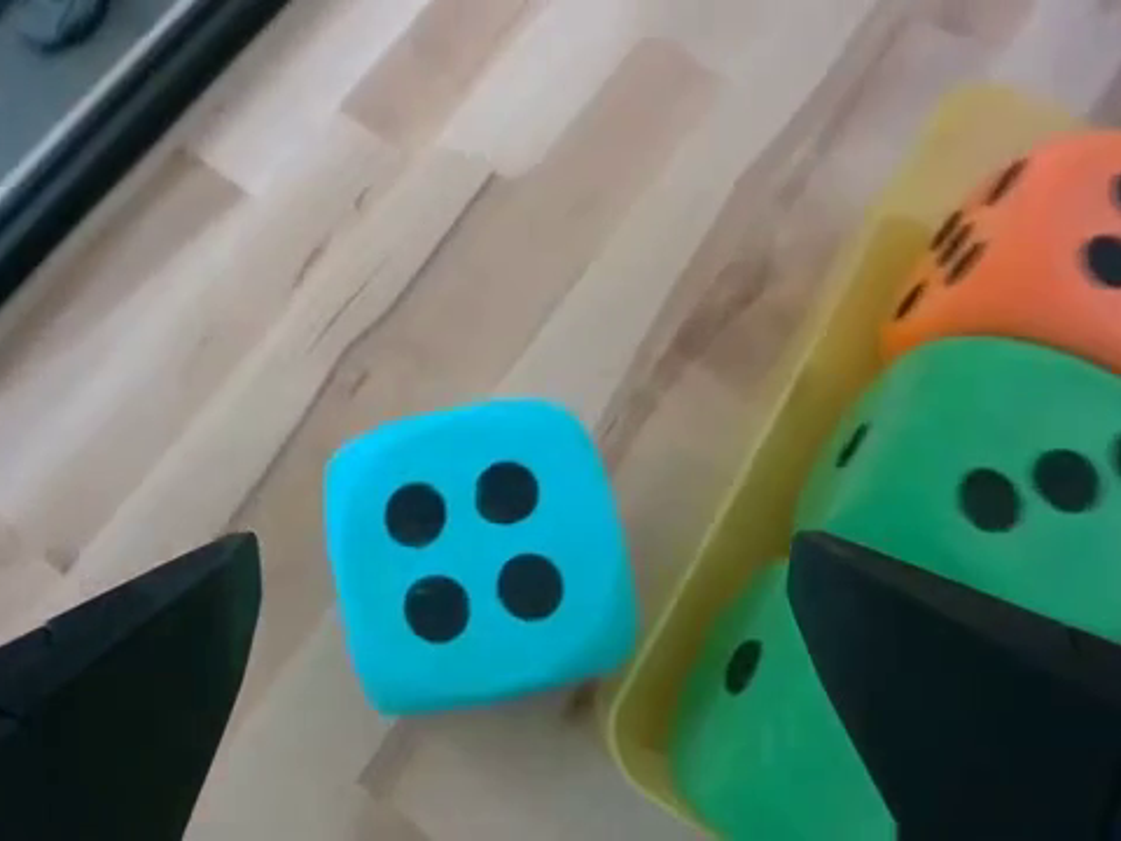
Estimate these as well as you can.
> If I put my fingers on the left side of the green die at (1005, 468), from the camera's view, are they between the green die at (1005, 468) and the teal die at (477, 538)?
yes
> With y measured upward from the image's bottom edge, which of the teal die at (477, 538) or the orange-red die at (1056, 267) comes first when sorting by y descending?
the orange-red die
> If this shot were displayed mirrored, like a selfie preview, is the green die at (1005, 468) on the right or left of the teal die at (477, 538)?
left
